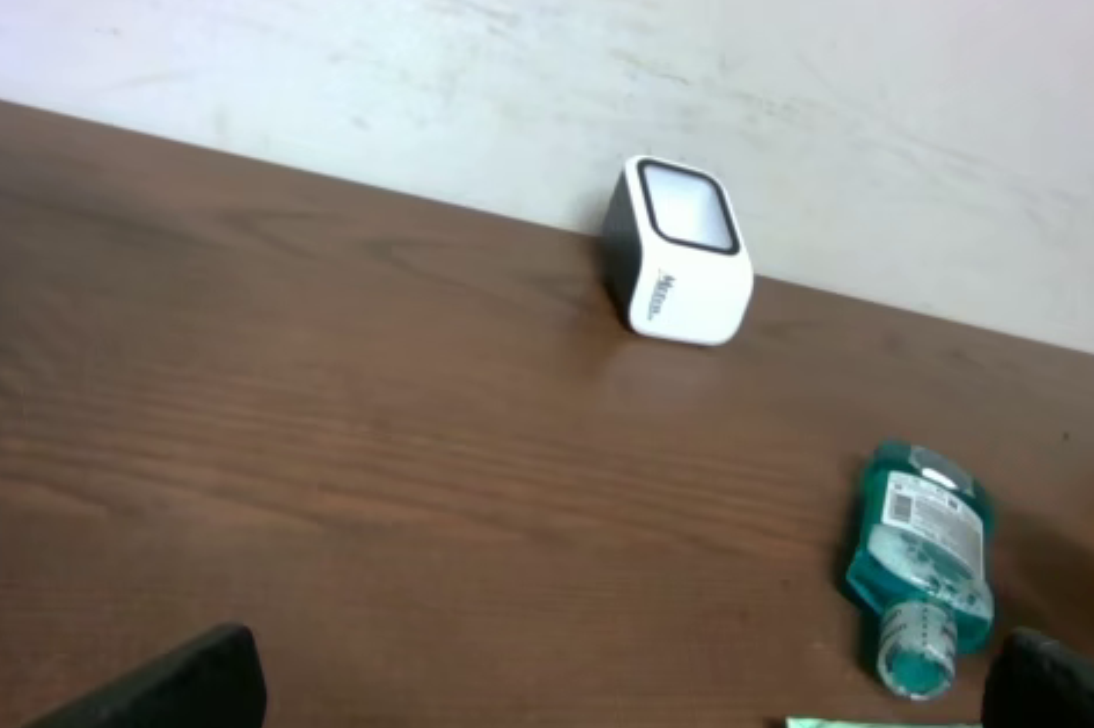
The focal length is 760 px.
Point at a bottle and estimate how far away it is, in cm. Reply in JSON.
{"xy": [916, 576], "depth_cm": 35.1}
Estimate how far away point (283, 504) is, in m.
0.297
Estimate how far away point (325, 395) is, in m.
0.355
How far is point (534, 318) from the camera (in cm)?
48.0
